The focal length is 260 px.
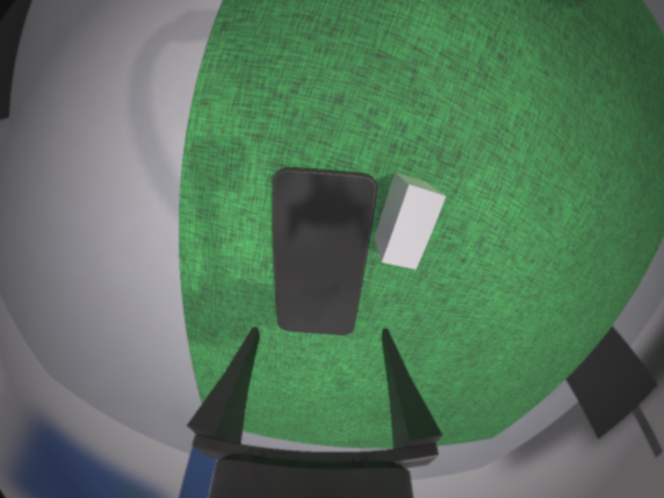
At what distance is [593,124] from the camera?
124 mm

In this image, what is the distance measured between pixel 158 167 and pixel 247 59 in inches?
37.48

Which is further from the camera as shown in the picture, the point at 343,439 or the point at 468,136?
the point at 343,439

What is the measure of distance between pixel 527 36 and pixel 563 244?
193 millimetres

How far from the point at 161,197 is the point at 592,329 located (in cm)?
132.3

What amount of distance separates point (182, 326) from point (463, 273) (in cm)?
143.2

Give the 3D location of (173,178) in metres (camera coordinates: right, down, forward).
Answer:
(-0.612, -0.275, 0.837)

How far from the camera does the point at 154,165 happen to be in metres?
0.81

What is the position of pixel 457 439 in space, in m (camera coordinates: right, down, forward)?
(0.269, 0.411, 0.399)

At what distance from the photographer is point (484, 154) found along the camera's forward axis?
0.15m

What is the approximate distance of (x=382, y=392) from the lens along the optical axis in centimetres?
28.2

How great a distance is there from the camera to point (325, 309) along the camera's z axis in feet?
0.67

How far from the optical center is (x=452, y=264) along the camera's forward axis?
0.19m

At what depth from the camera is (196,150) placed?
6.05 inches

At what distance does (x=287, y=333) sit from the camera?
231 millimetres

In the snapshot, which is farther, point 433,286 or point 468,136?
point 433,286

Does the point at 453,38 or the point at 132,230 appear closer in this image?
the point at 453,38
